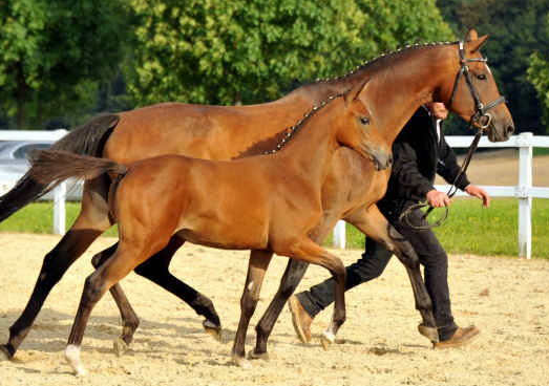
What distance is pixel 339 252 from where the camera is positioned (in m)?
22.6

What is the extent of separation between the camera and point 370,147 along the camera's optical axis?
11589mm

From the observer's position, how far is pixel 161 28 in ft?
194

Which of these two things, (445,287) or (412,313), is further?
(412,313)

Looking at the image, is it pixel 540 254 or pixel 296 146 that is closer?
pixel 296 146

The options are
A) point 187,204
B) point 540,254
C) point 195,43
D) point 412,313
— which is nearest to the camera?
point 187,204

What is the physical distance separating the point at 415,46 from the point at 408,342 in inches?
83.1

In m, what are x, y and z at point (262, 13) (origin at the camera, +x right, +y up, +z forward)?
(-0.34, 5.33, 56.87)

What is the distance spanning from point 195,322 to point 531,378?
15.8 ft

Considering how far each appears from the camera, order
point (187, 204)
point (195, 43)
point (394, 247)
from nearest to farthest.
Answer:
point (187, 204), point (394, 247), point (195, 43)

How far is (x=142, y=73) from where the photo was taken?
58.7 m

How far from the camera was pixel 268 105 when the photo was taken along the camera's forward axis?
1291 cm

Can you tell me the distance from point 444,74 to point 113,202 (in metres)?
2.81

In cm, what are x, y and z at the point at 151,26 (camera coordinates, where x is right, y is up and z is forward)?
(-390, 528, 6101)

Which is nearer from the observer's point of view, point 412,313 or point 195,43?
point 412,313

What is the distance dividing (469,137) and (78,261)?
196 inches

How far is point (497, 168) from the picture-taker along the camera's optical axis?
76989 mm

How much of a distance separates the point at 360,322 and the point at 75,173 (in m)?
4.31

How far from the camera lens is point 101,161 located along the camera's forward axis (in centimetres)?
1122

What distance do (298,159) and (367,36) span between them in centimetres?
6493

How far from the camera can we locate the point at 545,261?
21.3 metres

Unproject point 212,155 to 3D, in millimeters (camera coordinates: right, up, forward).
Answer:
(-403, 243, 12513)

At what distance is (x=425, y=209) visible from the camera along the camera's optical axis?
31562mm
